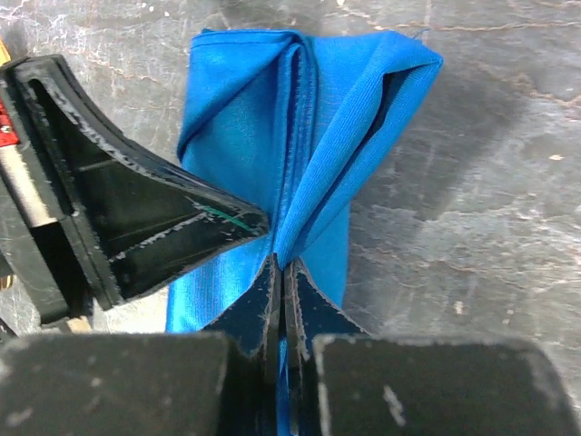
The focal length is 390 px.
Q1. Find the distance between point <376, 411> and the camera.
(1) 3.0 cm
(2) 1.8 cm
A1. (1)

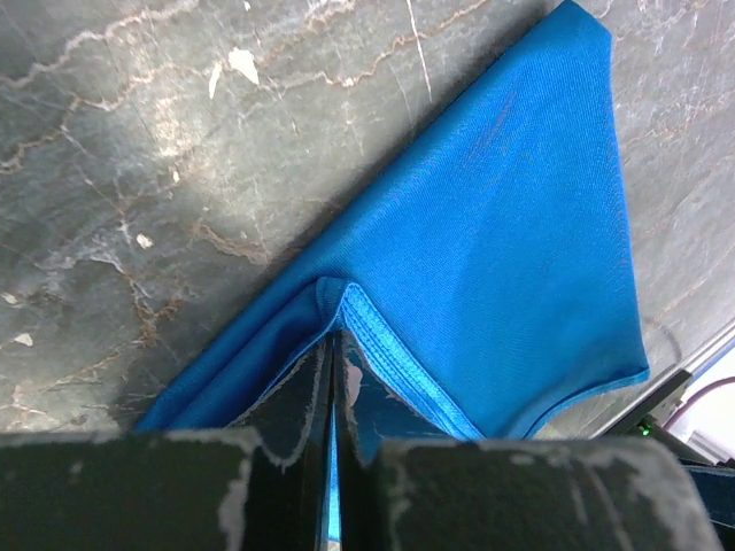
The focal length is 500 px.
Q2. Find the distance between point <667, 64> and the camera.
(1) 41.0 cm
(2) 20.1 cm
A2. (2)

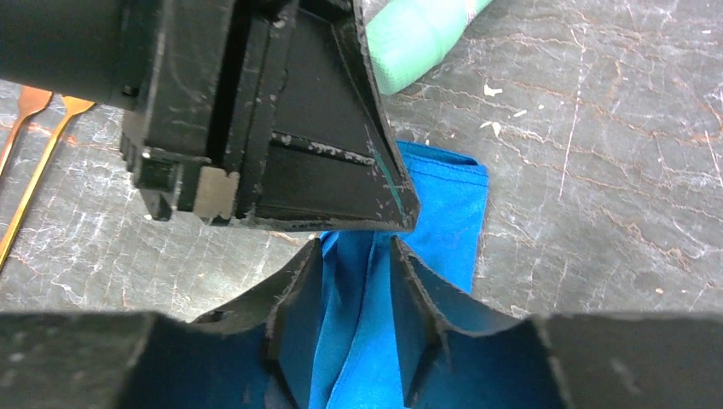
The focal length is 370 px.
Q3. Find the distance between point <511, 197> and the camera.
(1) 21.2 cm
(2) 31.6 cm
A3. (1)

